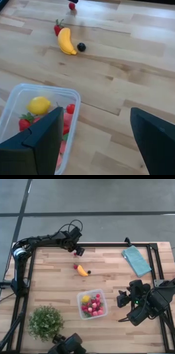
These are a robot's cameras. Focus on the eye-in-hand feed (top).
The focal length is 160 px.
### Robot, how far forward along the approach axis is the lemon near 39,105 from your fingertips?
About 0.231 metres along the axis.

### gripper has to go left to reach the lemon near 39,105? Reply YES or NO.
YES

